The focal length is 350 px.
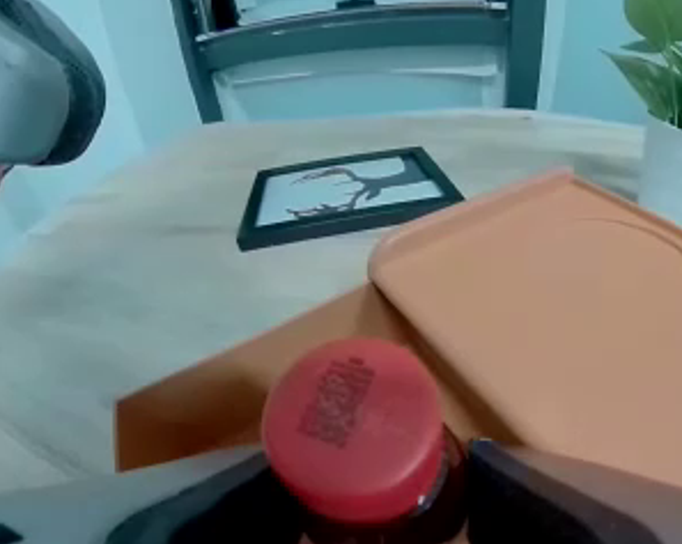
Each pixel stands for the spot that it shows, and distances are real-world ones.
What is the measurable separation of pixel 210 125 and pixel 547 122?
0.70 meters

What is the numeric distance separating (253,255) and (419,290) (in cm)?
19.6

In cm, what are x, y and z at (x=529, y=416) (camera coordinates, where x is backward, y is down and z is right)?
(-8.7, 4.2, 5.4)

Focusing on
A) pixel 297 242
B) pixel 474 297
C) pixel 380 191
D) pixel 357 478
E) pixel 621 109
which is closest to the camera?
pixel 357 478

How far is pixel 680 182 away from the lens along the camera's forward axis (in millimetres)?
187

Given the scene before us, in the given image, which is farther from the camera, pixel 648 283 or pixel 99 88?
pixel 648 283

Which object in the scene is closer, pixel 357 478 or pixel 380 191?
pixel 357 478

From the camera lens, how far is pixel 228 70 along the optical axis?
97.6cm

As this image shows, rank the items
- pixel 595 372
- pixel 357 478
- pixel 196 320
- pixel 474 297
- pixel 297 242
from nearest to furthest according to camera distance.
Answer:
pixel 357 478
pixel 595 372
pixel 474 297
pixel 196 320
pixel 297 242

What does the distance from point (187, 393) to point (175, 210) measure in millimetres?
324

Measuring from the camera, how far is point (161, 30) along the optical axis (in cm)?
81.2

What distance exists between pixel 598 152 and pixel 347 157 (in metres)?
0.34

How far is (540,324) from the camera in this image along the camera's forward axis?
10.9 cm

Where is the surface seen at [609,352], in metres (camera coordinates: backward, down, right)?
(-0.094, 0.027, 0.089)

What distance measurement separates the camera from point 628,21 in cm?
16.8

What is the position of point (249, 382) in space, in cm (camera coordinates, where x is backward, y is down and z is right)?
(-14.5, 4.7, -4.0)

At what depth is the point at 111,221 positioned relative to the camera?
41.7 centimetres

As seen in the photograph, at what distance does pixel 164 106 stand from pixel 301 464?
107.3 cm

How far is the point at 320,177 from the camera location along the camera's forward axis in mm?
381

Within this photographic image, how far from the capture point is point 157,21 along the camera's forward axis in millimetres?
788

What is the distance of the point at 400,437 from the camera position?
0.07 meters

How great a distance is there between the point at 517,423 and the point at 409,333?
55 millimetres
